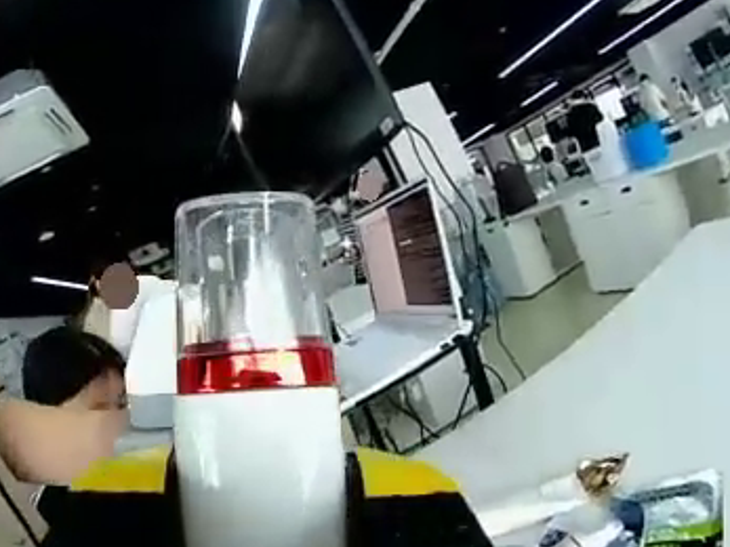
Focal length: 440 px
Q: Which has more distance from the camera: the spot at <522, 371> or the spot at <402, 306>? Tell me briefly.
A: It would be the spot at <522, 371>.
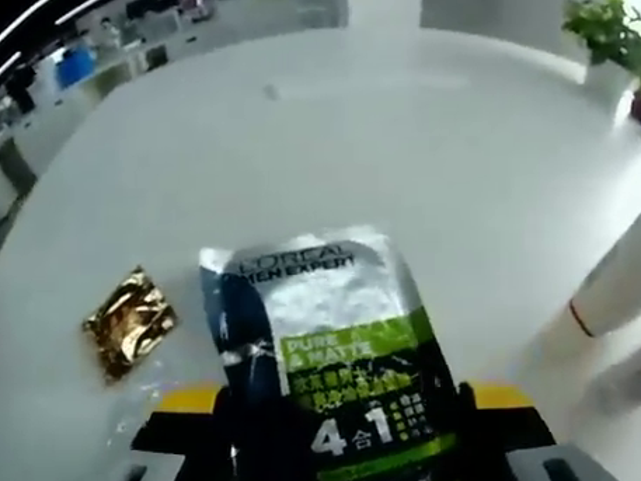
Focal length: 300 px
Q: Which has more distance from the camera: the spot at <159, 377> or the spot at <404, 434>? Tell me briefly.
A: It would be the spot at <159, 377>.
